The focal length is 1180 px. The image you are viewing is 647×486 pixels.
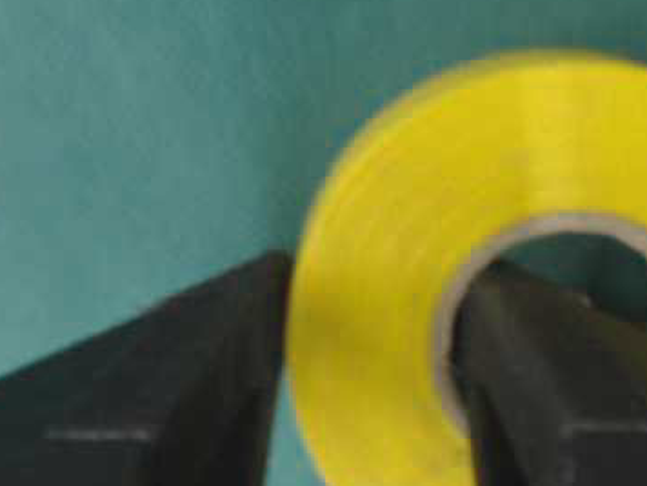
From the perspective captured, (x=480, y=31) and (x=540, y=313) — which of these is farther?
(x=480, y=31)

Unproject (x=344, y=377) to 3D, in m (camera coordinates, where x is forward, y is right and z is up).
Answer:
(0.146, 0.003, -0.017)

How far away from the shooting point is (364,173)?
0.14 metres

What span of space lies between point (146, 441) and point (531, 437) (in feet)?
0.11

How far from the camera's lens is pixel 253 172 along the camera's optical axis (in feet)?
0.55

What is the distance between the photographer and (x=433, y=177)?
5.51 inches

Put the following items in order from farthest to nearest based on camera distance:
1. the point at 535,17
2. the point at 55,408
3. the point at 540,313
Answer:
the point at 535,17 → the point at 540,313 → the point at 55,408

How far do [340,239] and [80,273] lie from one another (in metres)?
0.05

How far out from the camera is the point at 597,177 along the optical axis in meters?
0.14

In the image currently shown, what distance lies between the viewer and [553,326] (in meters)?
0.12

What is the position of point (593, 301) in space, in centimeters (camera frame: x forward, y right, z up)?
(16.4, 3.8, -0.8)

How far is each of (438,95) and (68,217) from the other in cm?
6.1

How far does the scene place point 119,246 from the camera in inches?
6.73

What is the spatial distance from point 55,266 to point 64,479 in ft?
0.30

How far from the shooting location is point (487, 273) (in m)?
0.14

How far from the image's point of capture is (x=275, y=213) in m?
0.17

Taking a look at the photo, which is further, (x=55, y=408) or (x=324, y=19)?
(x=324, y=19)
